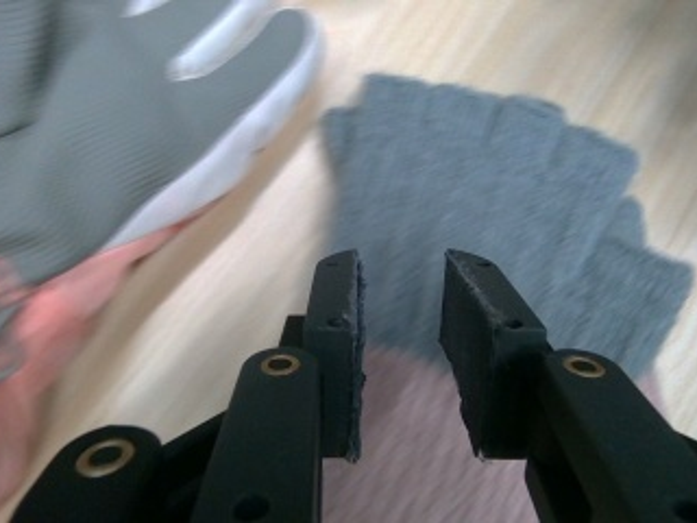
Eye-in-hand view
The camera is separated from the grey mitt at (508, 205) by 14.2 cm.
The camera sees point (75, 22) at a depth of 14.0 cm.
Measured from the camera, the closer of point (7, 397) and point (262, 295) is point (7, 397).
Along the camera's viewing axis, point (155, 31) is 15.0 cm out.
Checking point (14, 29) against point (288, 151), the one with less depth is point (14, 29).
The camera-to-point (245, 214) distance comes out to 16.6 cm.
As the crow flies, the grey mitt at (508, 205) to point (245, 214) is 8.8 cm.
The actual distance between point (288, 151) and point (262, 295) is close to 5.4 cm.
